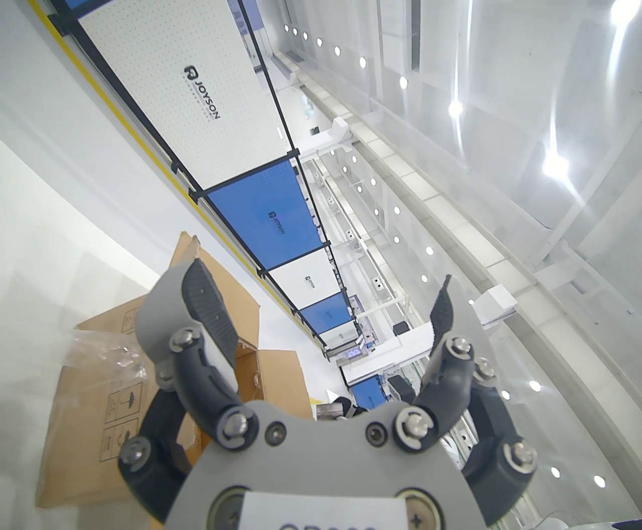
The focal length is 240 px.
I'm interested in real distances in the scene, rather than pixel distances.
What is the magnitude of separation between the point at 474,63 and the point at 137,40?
712.2 cm

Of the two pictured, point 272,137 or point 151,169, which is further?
point 272,137

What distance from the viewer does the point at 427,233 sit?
8073 mm

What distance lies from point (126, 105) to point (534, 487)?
1115.0 centimetres

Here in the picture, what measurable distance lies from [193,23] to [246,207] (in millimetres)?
1526

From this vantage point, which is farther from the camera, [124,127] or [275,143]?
[275,143]

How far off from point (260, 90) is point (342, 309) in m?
3.863

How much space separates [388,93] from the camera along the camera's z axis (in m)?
8.237

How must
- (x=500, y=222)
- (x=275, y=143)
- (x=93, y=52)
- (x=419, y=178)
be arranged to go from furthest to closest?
(x=419, y=178)
(x=500, y=222)
(x=275, y=143)
(x=93, y=52)

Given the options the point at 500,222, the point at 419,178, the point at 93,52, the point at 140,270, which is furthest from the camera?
the point at 419,178

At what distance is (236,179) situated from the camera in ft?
7.840

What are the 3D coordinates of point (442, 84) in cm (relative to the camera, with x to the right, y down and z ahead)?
(321.0, -503.2, 641.0)

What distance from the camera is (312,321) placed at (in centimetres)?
486.0

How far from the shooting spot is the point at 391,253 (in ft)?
31.112

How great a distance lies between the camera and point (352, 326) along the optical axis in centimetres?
567.8

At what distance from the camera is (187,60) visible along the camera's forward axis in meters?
1.640

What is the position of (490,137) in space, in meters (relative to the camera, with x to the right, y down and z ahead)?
(4.258, -3.331, 6.018)

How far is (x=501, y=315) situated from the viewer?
648.3cm

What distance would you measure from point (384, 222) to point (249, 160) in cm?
823.5

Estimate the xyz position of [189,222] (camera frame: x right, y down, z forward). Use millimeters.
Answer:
(-1227, -384, 2101)

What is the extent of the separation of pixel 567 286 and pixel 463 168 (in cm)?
427.1

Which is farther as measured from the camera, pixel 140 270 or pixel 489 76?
pixel 489 76

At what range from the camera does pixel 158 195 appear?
5.904ft
